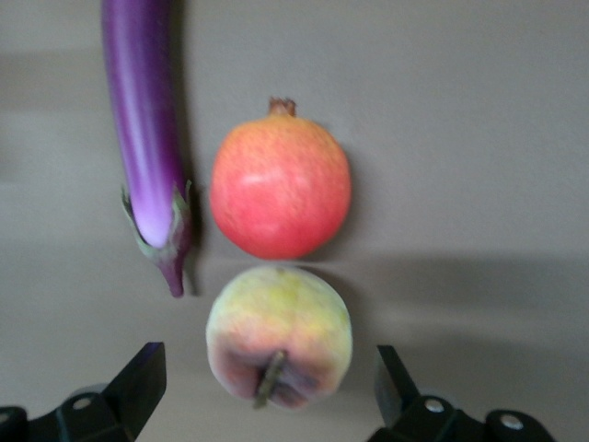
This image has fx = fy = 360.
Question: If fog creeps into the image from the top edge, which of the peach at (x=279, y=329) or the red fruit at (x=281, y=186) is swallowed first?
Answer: The red fruit

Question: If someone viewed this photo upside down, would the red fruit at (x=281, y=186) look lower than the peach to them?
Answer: Yes

